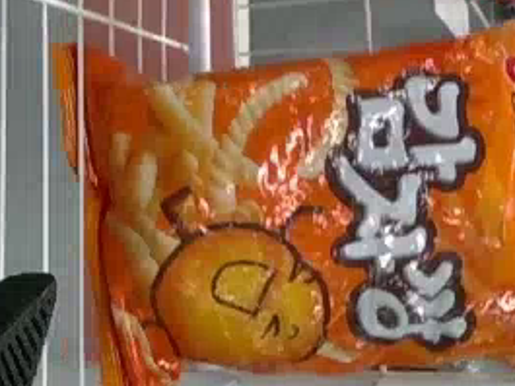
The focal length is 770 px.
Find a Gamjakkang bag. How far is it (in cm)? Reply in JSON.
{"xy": [309, 225], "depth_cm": 32.0}
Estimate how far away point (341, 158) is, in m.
0.323
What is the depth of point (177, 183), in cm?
31.0
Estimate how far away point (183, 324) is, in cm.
32.0
